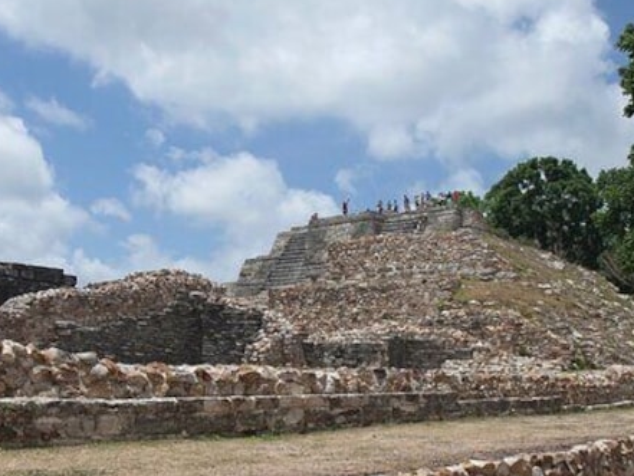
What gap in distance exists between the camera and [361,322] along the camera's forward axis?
27.6m

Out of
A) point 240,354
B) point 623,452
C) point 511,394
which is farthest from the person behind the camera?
point 240,354

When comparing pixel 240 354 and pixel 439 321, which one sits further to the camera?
pixel 439 321

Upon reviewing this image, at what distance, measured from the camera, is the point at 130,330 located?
16.5 m

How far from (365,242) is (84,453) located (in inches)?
1107

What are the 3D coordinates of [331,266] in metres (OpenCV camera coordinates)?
(0.50, 1.05, 33.27)

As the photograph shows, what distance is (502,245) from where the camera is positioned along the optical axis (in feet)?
109

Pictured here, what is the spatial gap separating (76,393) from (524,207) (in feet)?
167

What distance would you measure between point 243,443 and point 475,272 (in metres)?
22.8

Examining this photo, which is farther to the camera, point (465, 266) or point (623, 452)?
point (465, 266)

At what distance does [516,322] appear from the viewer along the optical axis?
973 inches

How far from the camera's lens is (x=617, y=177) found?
2995 centimetres

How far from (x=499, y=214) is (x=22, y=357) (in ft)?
169

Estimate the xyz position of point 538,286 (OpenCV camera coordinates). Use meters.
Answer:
(6.77, 1.53, 29.04)

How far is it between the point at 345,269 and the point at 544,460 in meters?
25.0

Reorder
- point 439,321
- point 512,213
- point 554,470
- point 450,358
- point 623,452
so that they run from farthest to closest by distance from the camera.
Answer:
point 512,213 > point 439,321 > point 450,358 > point 623,452 > point 554,470

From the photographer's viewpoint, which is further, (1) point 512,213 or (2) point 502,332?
(1) point 512,213

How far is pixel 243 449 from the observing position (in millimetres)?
7088

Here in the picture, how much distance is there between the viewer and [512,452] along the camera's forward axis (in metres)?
7.52

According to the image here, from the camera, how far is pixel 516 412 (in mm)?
13951

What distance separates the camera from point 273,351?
1707cm

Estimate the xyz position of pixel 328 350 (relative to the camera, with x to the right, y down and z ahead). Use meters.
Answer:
(0.23, 2.29, 18.76)

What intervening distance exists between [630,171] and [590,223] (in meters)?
27.4
